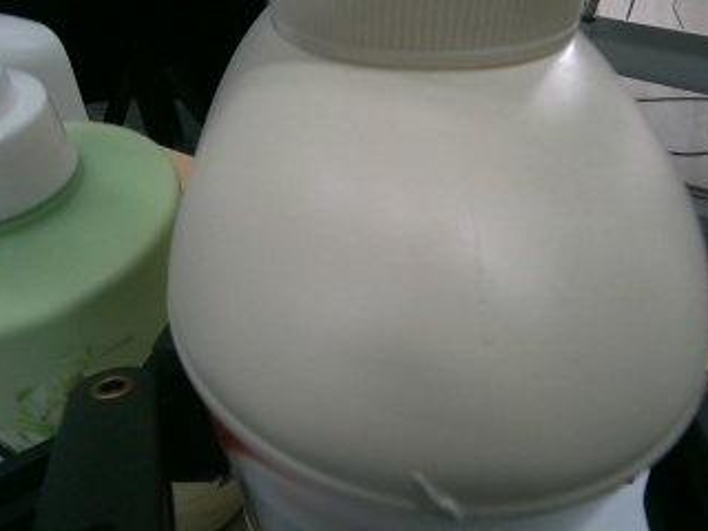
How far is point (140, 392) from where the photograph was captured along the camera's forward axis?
0.248 ft

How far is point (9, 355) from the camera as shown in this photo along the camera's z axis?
0.103 meters

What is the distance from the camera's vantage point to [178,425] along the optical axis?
82 mm

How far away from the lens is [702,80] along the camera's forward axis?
128.4cm

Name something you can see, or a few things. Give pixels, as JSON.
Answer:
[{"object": "cream bottle", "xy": [436, 277]}]

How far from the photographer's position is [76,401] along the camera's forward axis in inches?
2.87

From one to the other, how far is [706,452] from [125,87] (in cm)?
149.9

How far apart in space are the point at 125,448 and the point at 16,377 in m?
0.062

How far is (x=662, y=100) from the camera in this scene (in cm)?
173.7

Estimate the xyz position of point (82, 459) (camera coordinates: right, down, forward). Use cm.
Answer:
(-3.6, 2.6, 6.3)

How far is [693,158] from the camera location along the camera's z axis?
1514 mm

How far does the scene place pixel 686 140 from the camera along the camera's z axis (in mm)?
1579

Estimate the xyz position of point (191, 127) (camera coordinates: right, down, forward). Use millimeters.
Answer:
(-523, -444, 1525)
